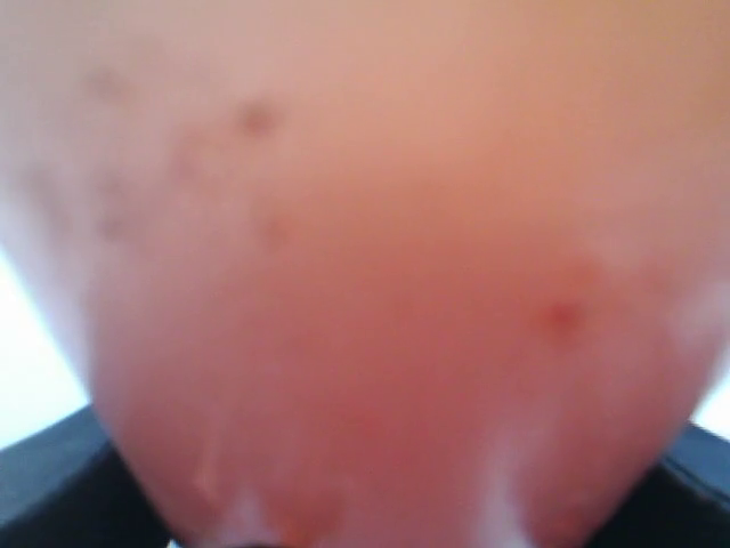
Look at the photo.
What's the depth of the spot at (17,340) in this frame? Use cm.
The z-distance from the camera to the spot at (17,340) is 17.2 centimeters.
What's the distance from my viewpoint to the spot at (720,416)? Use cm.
Looking through the camera, the spot at (720,416) is about 15.5 centimeters away.
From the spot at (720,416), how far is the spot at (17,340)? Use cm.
Measured point to point, the spot at (720,416) and the spot at (17,340) are 20.4 centimeters apart.
